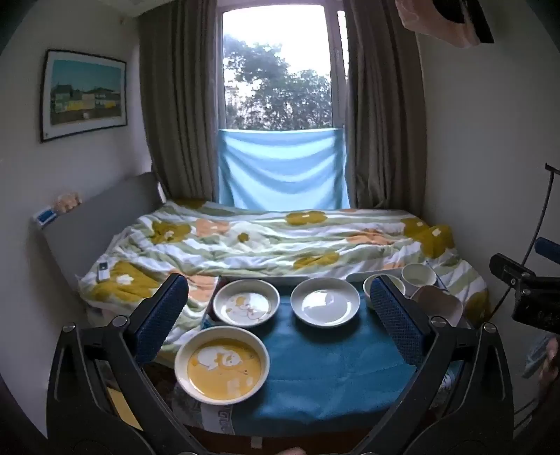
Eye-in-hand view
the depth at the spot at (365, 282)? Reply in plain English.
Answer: Along the camera's viewing axis, the spot at (365, 282) is 54.4 cm out.
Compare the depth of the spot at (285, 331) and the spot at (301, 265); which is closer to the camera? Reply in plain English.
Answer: From the camera's viewpoint, the closer of the spot at (285, 331) and the spot at (301, 265) is the spot at (285, 331).
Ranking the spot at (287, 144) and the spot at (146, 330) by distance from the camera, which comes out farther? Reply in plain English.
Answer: Checking the spot at (287, 144) against the spot at (146, 330), the farther from the camera turns out to be the spot at (287, 144).
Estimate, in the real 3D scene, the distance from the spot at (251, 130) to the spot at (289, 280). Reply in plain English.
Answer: The estimated distance from the spot at (289, 280) to the spot at (251, 130) is 138.5 cm.
